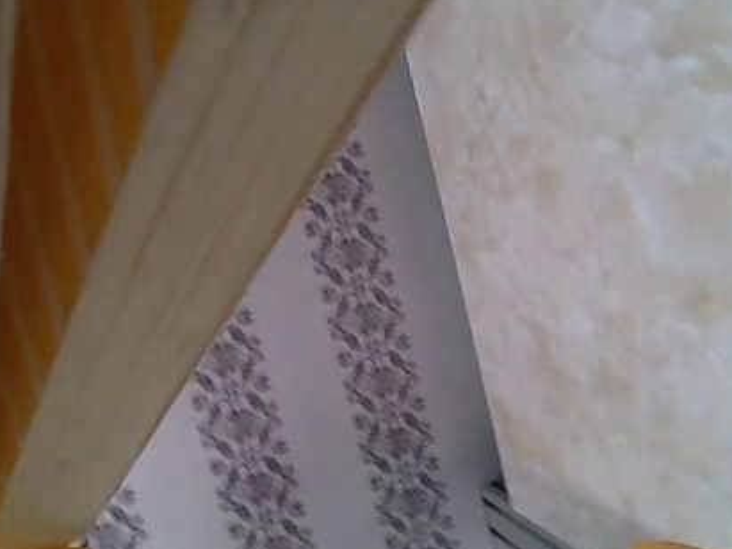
Depth-wise, which is further back, the table @ (713, 145) or the point at (715, 473)?
point at (715, 473)
The point at (382, 373) is less than 380 millimeters from camera, true?
No
Need depth of the point at (316, 501) from the camera. Answer in mm. Just the number.
615
Estimate the true distance between the table @ (713, 145) and the point at (715, 473). Answer in mm. Just the number.
163
checking depth order, the point at (483, 57) or the point at (234, 521) nearer the camera?
point at (483, 57)
Between the point at (483, 57) and the point at (234, 521), how far is it in mm? Just the number.
422
What's the distance to the point at (483, 91) from the camera position in mm? Just the number.
474
